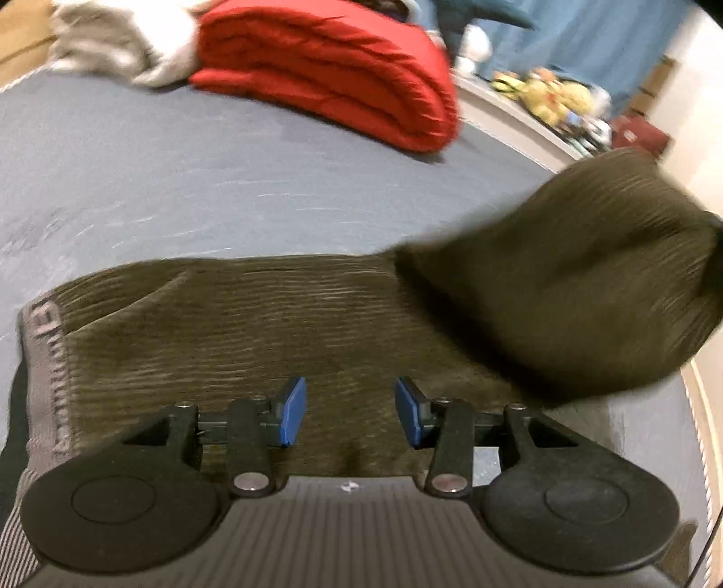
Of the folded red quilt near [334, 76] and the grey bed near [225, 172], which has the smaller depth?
grey bed
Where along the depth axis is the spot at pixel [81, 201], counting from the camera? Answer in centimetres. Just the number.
30.5
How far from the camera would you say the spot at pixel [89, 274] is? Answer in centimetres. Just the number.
25.9
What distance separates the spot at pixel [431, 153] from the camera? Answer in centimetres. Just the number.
72.4
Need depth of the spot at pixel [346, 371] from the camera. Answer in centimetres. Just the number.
28.5
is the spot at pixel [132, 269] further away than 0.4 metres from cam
No.
